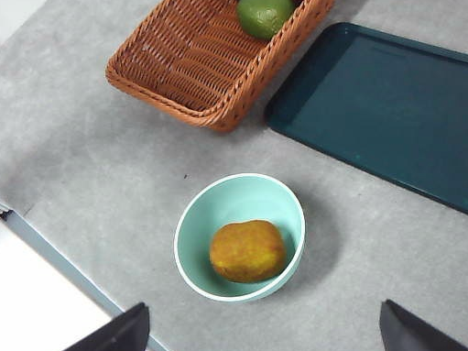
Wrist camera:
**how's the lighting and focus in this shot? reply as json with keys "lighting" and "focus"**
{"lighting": "soft and fairly even, with gentle shadows", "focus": "mostly clear, but the dark shapes at the bottom edge are blurry"}

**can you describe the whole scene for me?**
a grey speckled surface is seen from above, with a pale mint bowl holding a lumpy orange-brown item. a brown woven basket with a green fruit in it sits at the top, and a dark flat tray is off to the right. dark blurry shapes, probably the gripper's fingers, poke in at the bottom edge.

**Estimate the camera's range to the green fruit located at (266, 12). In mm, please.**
Roughly 465 mm.

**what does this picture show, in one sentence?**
it's a top-down view of a grey surface with a woven basket, a dark tray and a pale mint bowl that has a lumpy orange-brown item in it.

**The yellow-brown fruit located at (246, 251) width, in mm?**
Approximately 67 mm.

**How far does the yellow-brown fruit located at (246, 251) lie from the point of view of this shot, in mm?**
The camera is 359 mm from the yellow-brown fruit located at (246, 251).

